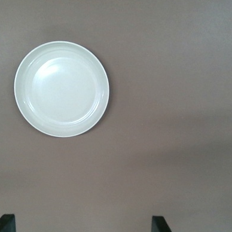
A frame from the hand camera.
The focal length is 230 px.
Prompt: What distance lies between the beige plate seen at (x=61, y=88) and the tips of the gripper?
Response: Approximately 15.1 inches.

